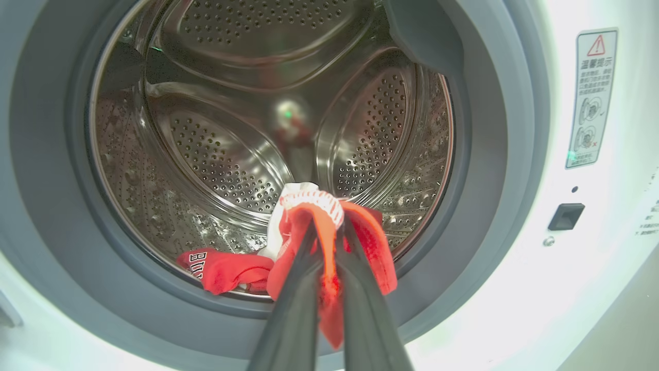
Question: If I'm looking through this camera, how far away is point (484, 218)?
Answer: ~166 mm

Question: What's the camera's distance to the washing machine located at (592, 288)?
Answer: ~177 mm

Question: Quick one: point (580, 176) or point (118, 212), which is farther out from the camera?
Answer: point (118, 212)

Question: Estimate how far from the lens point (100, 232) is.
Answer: ~187 mm

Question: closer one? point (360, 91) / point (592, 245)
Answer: point (592, 245)

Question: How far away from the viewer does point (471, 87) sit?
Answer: ~139 mm

